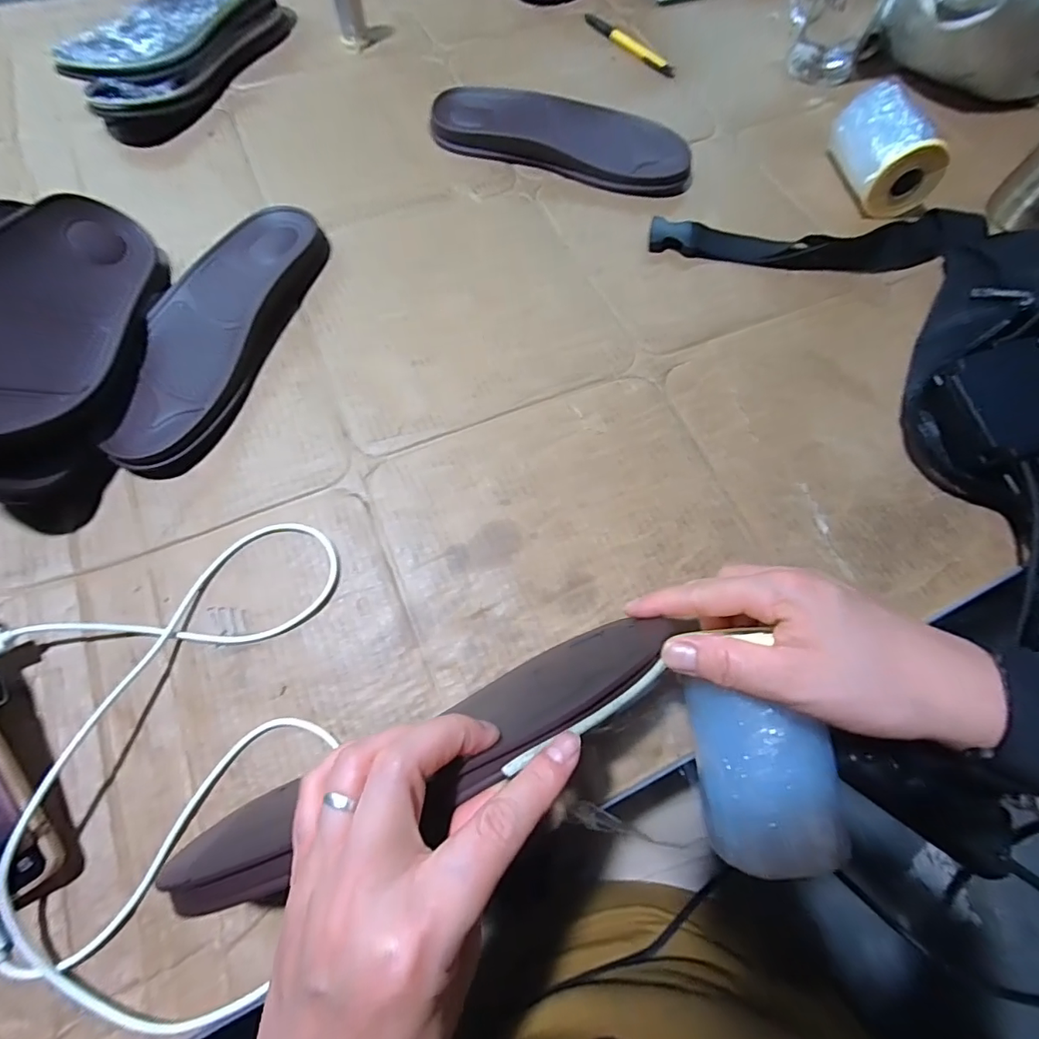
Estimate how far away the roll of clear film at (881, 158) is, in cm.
46.3
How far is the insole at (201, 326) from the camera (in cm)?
38.1
